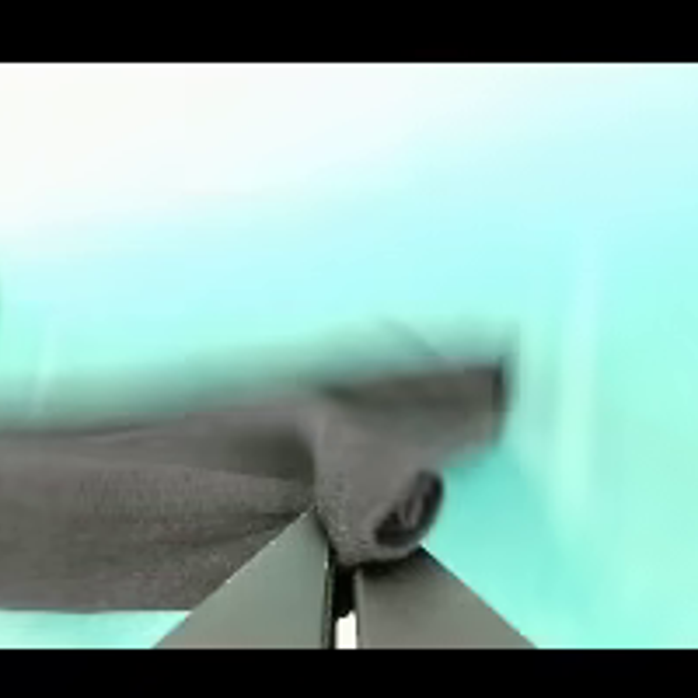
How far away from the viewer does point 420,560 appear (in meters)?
0.133

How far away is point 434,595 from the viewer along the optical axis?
120 millimetres

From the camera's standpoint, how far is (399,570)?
129 millimetres

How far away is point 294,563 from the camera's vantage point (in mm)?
129

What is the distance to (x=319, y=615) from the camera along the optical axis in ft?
0.361
